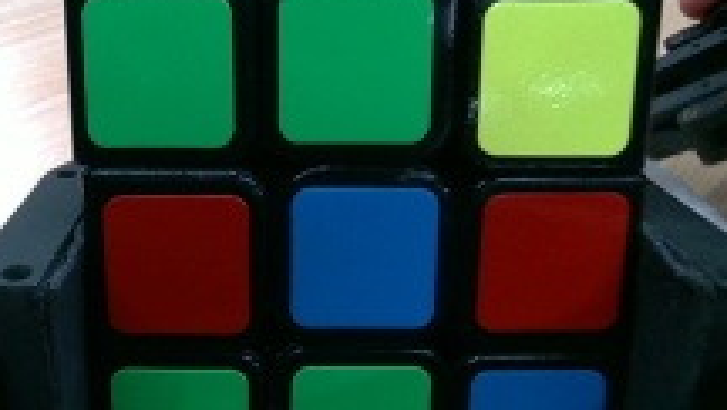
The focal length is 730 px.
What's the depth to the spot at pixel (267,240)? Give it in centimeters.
7.7 cm.
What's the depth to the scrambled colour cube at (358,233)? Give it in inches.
3.0 in.
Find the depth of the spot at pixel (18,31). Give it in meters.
0.366 m.
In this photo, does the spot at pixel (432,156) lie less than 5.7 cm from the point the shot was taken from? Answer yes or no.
No.
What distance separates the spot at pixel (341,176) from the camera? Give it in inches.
3.0 in.
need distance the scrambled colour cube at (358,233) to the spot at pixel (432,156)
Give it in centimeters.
1.1 cm.
